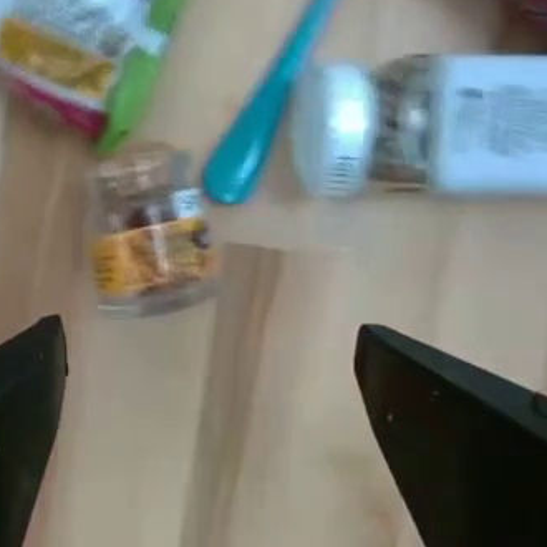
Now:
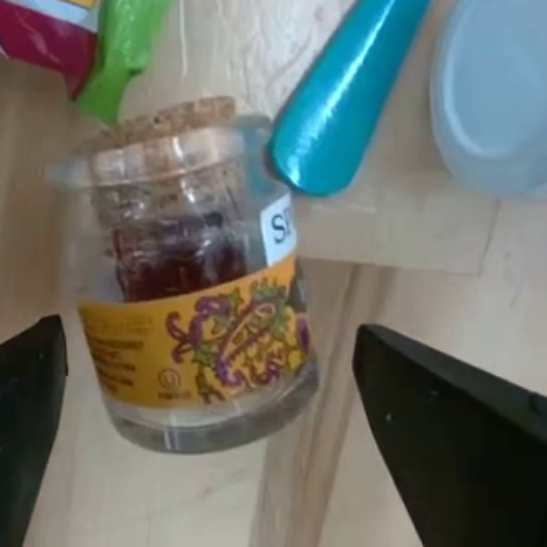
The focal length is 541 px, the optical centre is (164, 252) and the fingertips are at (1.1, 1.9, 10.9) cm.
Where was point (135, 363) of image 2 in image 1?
[113, 267]
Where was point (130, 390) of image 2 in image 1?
[111, 284]
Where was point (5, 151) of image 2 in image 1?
[57, 183]
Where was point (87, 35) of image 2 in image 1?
[101, 114]
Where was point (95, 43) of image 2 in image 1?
[105, 118]
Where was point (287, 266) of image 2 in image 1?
[190, 221]
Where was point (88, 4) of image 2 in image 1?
[101, 98]
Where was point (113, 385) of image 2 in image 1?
[103, 284]
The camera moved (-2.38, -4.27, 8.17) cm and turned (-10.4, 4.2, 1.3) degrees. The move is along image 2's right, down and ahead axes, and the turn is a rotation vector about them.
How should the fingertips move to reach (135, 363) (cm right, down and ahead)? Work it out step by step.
Match in image 1: (113, 267)
Lens distortion: small
With the camera's turn undone = (113, 267) rotated by (10.4, -4.2, -1.3) degrees = (71, 169)
Shift in y = 169 - 363 = -194 px
Pixels from centre = 169 - 252 = -83 px
Depth = (focal length · move down - pixels from centre · move ahead) / shift = (541 · (-4.27) - (-83) · 8.17) / (-194) = (-2310.07 - (-678.11)) / (-194) = -1631.96 / (-194) = 8.4 cm
Right of the camera = (x - centre x) · depth / focal length = (135 - 164) · 8.4 / 541 = -0.5 cm
Down from the camera = (y - centre y) · depth / focal length = (363 - 252) · 8.4 / 541 = 1.7 cm
From the fingertips = (right, down, depth) - fingertips = (-0.5, 1.7, 8.4) - (1.1, 1.9, 10.9) = (-1.6, -0.2, -2.5) cm
Between the fingers? yes
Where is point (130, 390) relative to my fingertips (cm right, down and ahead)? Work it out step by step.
Match in image 1: (111, 284)
Lens distortion: small
With the camera's turn undone = (111, 284) rotated by (10.4, -4.2, -1.3) degrees = (70, 187)
Shift in y = 187 - 390 = -203 px
Pixels from centre = 187 - 252 = -65 px
Depth = (focal length · move down - pixels from centre · move ahead) / shift = (541 · (-4.27) - (-65) · 8.17) / (-203) = (-2310.07 - (-531.05)) / (-203) = -1779.02 / (-203) = 8.8 cm
Right of the camera = (x - centre x) · depth / focal length = (130 - 164) · 8.8 / 541 = -0.6 cm
Down from the camera = (y - centre y) · depth / focal length = (390 - 252) · 8.8 / 541 = 2.2 cm
From the fingertips = (right, down, depth) - fingertips = (-0.6, 2.2, 8.8) - (1.1, 1.9, 10.9) = (-1.7, 0.3, -2.1) cm
Between the fingers? yes
